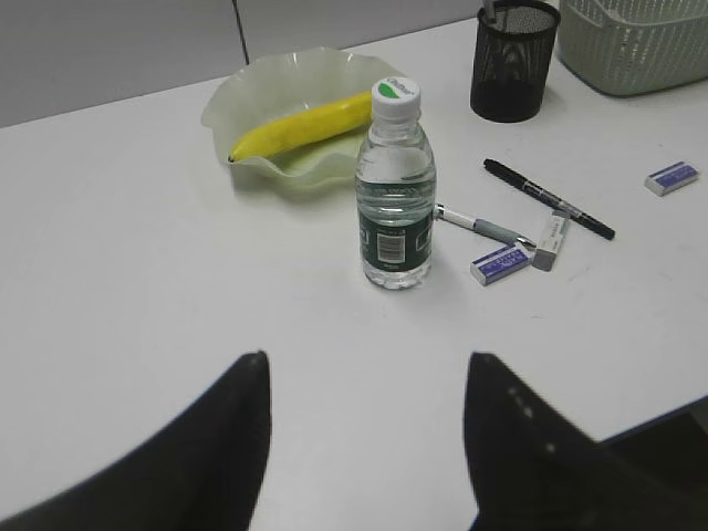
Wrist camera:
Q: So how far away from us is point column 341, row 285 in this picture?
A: Roughly 0.453 m
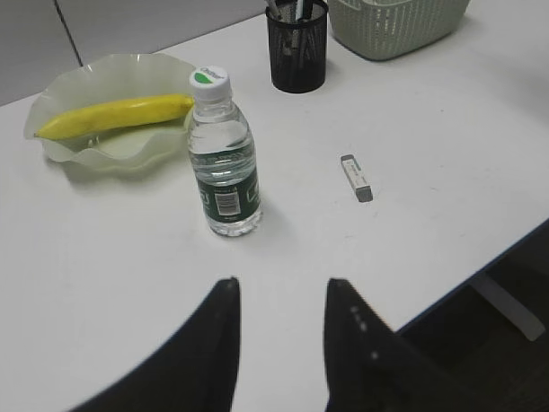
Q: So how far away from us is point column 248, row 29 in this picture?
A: Roughly 0.739 m
